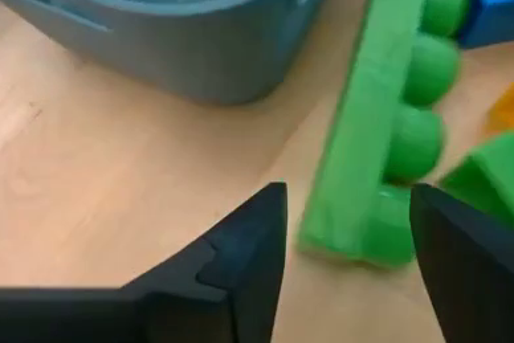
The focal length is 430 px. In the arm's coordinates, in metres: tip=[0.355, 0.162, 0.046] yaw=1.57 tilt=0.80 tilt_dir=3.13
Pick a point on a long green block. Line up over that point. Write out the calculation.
Long green block: pixel (378, 105)
Going straight down, the gripper lands at: (342, 224)
Offset right in the picture ≈ 0.013 m
Offset up in the picture ≈ 0.038 m
Picture right, in the arm's axes = (cos(yaw), sin(yaw)) = (cos(1.57), sin(1.57)) = (0.001, 1.000)
Picture up, in the arm's axes = (-sin(yaw), cos(yaw)) = (-1.000, 0.001)
Move = offset right × picture right + offset up × picture up = 0.013 × (0.001, 1.000) + 0.038 × (-1.000, 0.001) = (-0.038, 0.013) m
Goal = tip + move = (0.355, 0.162) + (-0.038, 0.013) = (0.317, 0.175) m
Length of the move = √((-0.038)² + 0.013²) = 0.040 m
Lined up already (within 0.02 m)? 0.040 ≥ 0.02, so no
